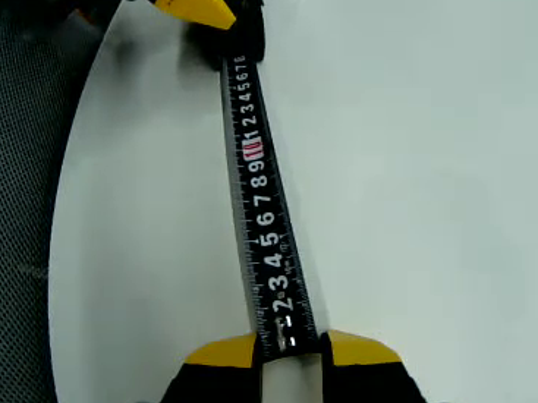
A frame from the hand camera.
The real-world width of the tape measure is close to 0.9 inches.
